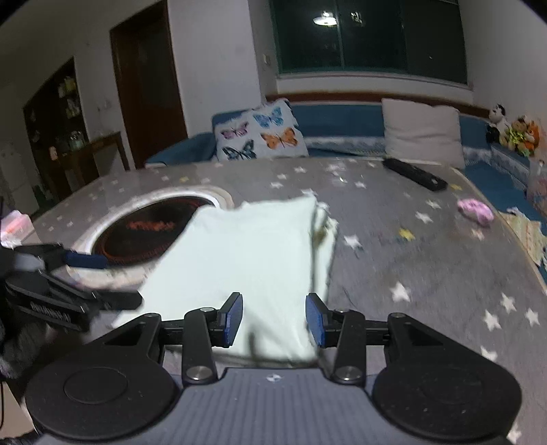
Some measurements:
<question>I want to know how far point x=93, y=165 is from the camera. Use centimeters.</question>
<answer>~266.4 centimeters</answer>
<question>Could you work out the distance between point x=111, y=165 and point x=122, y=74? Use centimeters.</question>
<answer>~117.5 centimeters</answer>
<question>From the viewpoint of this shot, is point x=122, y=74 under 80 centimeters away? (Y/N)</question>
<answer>N</answer>
